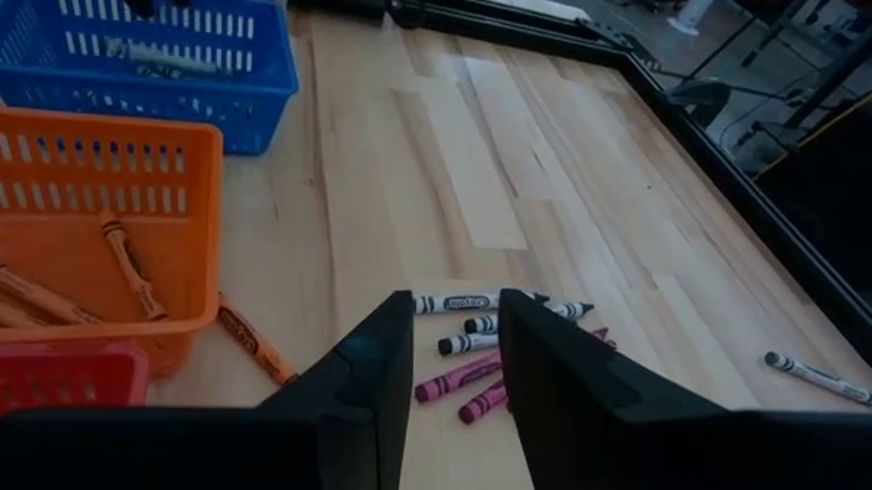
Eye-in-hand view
If motion from the purple crayon at (493, 396)'s position to the orange crayon at (254, 344)'s position continued one more equal step, would it end up to the left or right of the orange crayon at (254, 344)?
Answer: Left.
Suppose the orange crayon at (254, 344) and the purple crayon at (493, 396) swapped spots. In the image, which side of the orange crayon at (254, 344) would the purple crayon at (493, 396) then be on: right or left?
Answer: Left.
If the orange basket at (37, 167) swapped spots with whatever lies at the centre of the frame, would the orange basket at (37, 167) head left or right?
Answer: Right.
